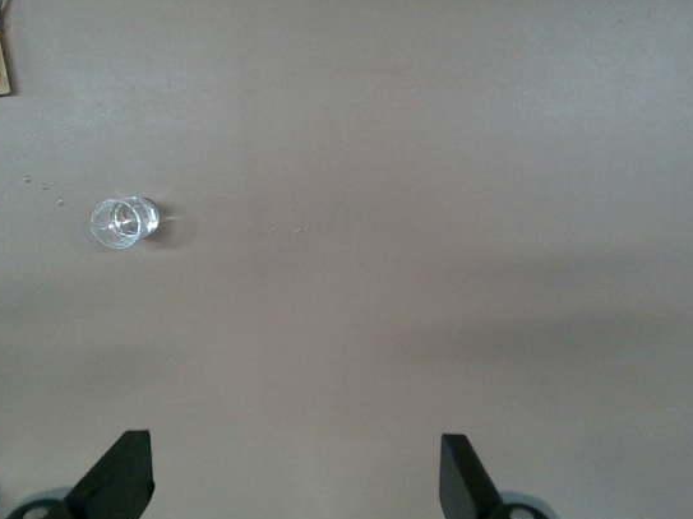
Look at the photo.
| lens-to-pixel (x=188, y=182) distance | 52.8 cm |
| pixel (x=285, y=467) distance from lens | 60.0 cm |
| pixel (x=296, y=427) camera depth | 59.0 cm |
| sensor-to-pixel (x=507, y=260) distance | 55.5 cm |
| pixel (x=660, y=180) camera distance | 54.1 cm |
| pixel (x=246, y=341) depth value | 56.6 cm |
